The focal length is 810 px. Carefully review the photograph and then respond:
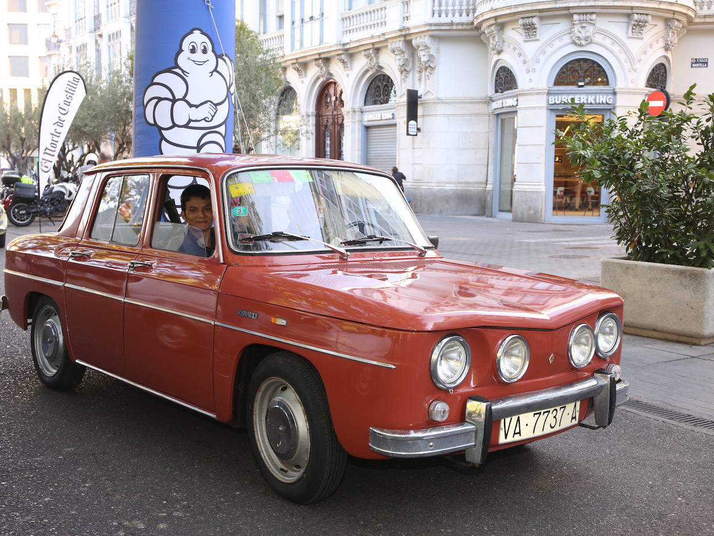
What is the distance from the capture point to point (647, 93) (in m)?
24.1

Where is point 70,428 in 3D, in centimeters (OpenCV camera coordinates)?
(-171, 96, 482)

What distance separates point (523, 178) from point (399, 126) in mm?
5986

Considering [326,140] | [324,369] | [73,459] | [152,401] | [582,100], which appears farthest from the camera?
[326,140]

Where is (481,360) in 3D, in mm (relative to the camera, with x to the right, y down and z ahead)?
(525, 388, 3417)

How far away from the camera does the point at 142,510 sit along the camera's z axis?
3.66 metres

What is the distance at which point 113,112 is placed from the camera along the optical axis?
34444 millimetres

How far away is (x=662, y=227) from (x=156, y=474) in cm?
566

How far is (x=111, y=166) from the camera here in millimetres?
5288

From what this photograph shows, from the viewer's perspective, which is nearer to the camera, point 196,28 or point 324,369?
point 324,369

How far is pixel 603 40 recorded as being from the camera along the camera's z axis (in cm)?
2373

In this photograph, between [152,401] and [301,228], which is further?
[152,401]

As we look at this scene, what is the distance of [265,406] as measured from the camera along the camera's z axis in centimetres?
385

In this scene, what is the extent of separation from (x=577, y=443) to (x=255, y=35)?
2970 centimetres

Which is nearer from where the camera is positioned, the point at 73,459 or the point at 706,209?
the point at 73,459

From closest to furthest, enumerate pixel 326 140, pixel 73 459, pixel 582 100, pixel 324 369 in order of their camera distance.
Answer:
pixel 324 369 → pixel 73 459 → pixel 582 100 → pixel 326 140

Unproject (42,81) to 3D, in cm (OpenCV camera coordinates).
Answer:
(-1609, -954, 4138)

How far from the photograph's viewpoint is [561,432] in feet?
12.3

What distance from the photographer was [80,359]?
516cm

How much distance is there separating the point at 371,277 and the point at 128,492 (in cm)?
155

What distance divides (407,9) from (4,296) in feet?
80.2

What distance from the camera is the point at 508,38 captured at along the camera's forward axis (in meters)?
25.1

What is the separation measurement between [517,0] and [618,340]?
22017 mm
